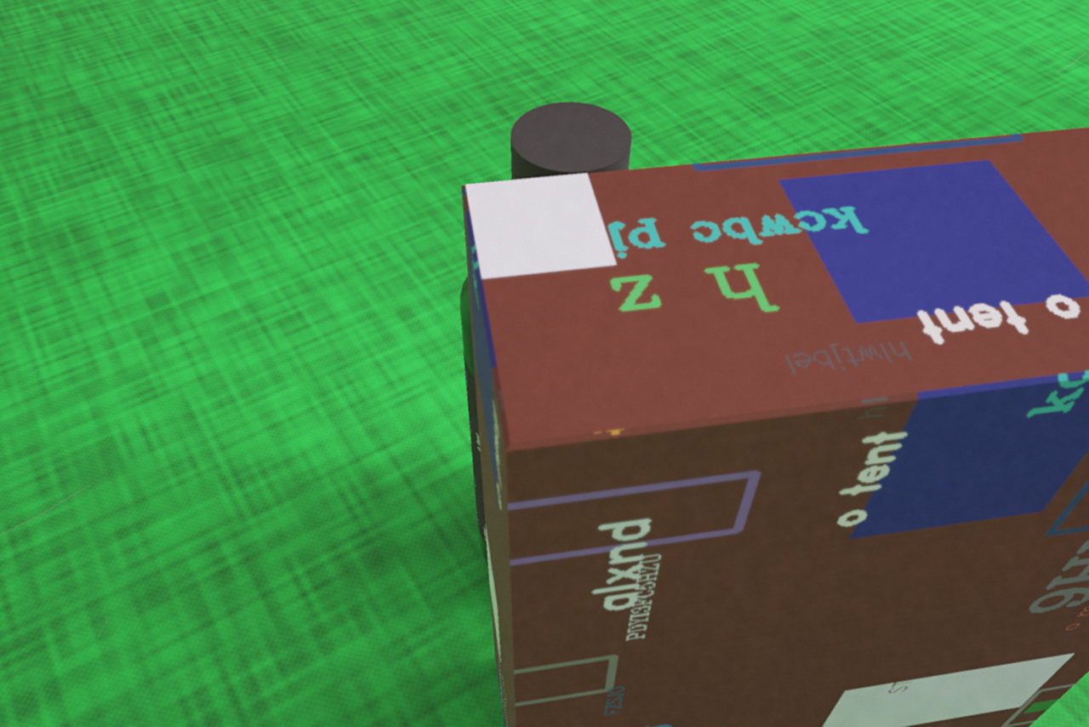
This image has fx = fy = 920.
Depth check: which is nearer the camera, the spot at (946, 501) or the spot at (1001, 366)?
Answer: The spot at (1001, 366).
What is the distance between the camera and the spot at (990, 373) (cm)?
Answer: 14.2 centimetres.
Can you estimate how far the spot at (946, 501) is from the spot at (990, 373) (cm)?
Answer: 3.3 centimetres.
Answer this for the image: the spot at (1008, 62) closer to the camera than the spot at (1026, 677)?
Answer: No.
Does the spot at (1016, 123) appear closer to the camera than the spot at (167, 525) in this picture?
Answer: No.
Judging from the image, how far is the spot at (1008, 62) from the spot at (167, 525) (cm)?
Answer: 57.8 centimetres.
Measure how far the spot at (1026, 677) and the spot at (1001, 366) are from each other. Give it in cm.
Answer: 14.3 centimetres.
